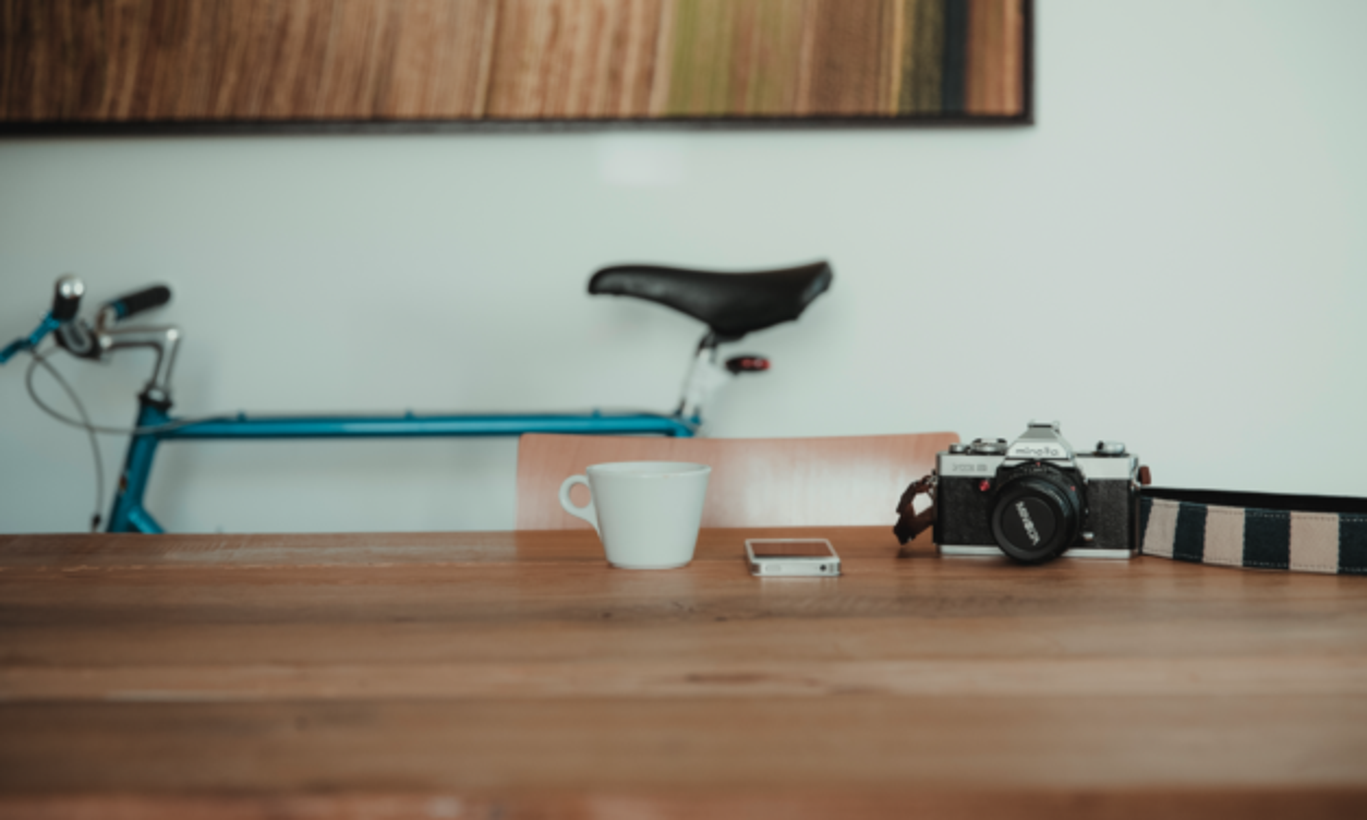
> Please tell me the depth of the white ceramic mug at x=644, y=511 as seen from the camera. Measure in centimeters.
Approximately 72.4 centimeters
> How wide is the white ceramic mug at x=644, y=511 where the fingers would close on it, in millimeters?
Approximately 88 millimeters
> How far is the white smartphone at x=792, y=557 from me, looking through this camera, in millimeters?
Approximately 712 millimeters
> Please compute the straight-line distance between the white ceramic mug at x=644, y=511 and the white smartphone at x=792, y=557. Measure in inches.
Approximately 3.8 inches
